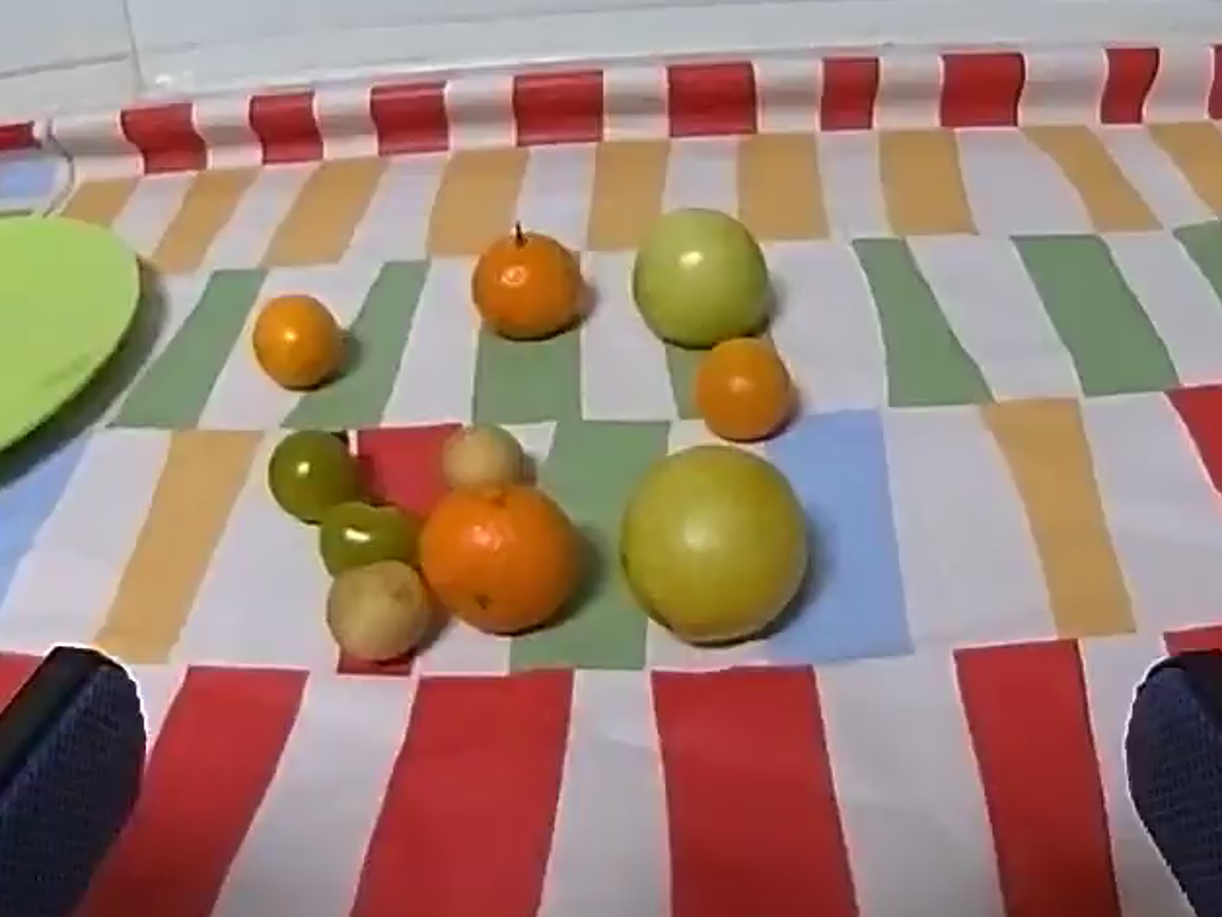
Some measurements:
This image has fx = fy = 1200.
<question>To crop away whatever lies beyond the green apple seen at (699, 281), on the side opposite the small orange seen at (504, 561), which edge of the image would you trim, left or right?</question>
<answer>Right.</answer>
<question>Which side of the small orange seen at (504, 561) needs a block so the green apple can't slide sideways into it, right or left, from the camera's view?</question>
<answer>Right.</answer>
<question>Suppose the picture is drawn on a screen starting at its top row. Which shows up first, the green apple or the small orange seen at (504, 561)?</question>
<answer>The green apple.</answer>
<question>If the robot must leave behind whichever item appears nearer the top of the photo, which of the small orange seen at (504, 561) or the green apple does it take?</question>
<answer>The small orange.</answer>
